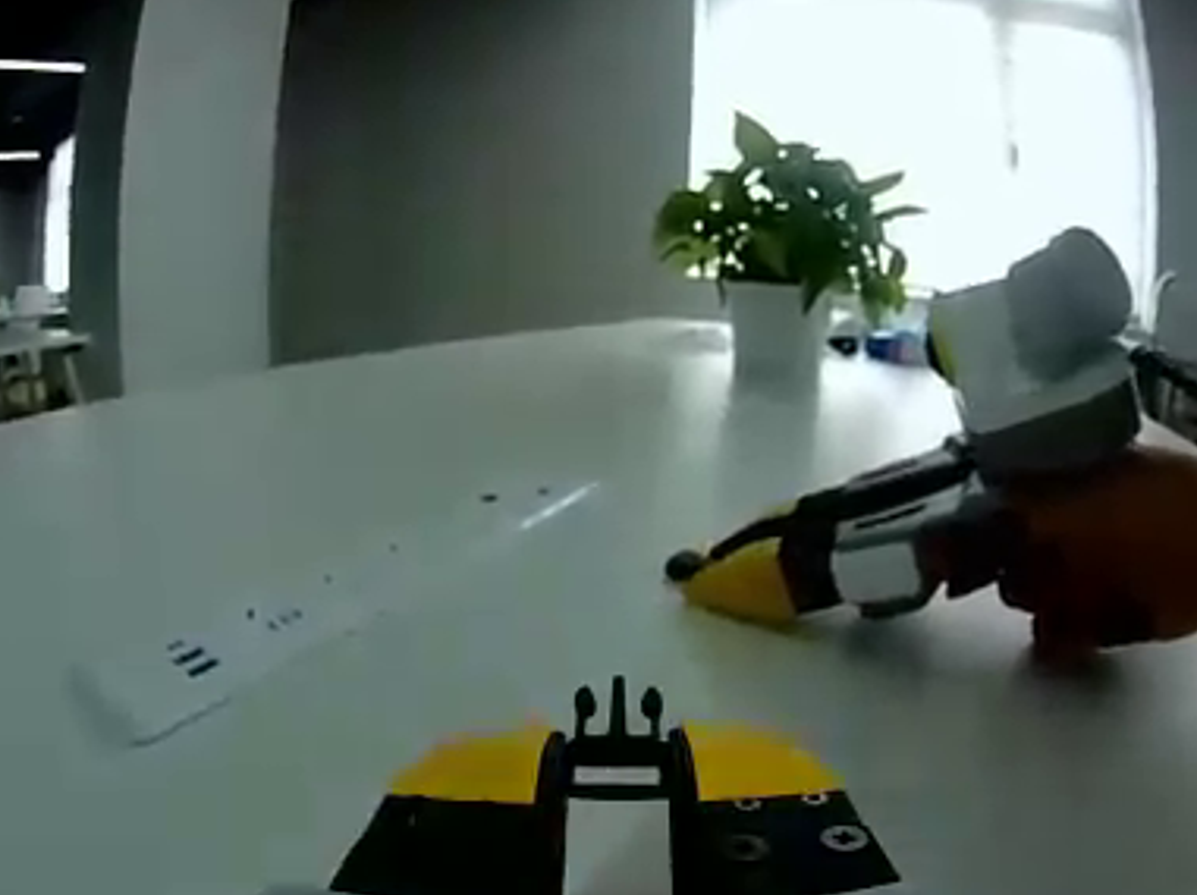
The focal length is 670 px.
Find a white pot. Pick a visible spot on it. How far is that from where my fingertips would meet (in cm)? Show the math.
Where the fingertips would meet: pixel (585, 678), depth ≈ 12.4 cm
White pot: pixel (780, 340), depth ≈ 84.9 cm
Forward = object depth − fingertip depth = 84.9 − 12.4 = 72.5 cm
Right of the fingertips ≈ 24.1 cm
Down from the fingertips ≈ -15.7 cm
Total distance = √(forward² + right² + down²) = √(72.5² + 24.1² + (-15.7)²) = 78.0 cm
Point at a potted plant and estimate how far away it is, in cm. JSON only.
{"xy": [780, 227], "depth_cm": 80.8}
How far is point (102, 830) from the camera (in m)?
0.11
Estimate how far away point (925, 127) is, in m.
1.89
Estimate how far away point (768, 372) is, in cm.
88.5
